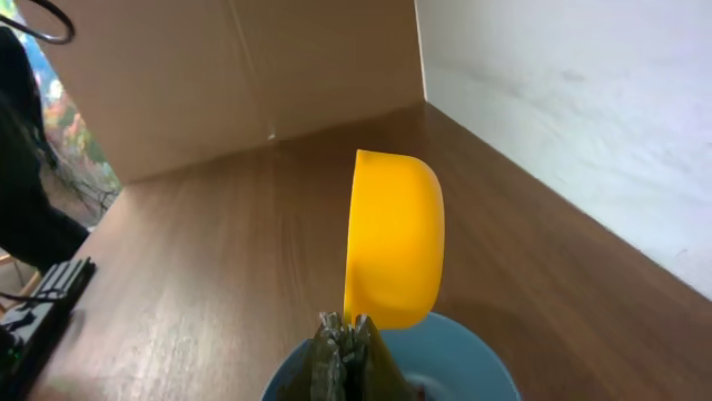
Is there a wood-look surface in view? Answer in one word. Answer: Yes
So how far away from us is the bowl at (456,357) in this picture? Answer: 26.5 centimetres.
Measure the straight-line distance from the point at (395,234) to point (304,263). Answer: 42.4 centimetres.
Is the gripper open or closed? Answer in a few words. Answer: Closed on the object's edge.
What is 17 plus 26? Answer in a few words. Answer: It is 43.
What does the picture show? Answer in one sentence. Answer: A gripper holds a yellow-orange cup-like object on its side above a blue round container on a brown wooden surface, with a white wall to the right.
